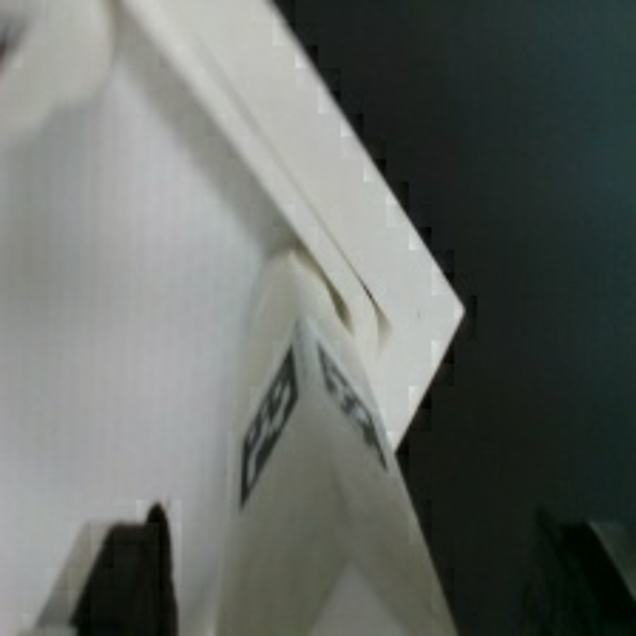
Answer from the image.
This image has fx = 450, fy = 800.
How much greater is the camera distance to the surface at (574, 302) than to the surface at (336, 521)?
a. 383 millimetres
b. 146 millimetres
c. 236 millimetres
b

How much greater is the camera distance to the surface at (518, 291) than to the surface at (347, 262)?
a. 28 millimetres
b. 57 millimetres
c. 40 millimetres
c

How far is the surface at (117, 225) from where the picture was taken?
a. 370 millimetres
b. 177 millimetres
b

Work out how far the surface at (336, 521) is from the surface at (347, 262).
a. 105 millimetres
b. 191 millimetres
a

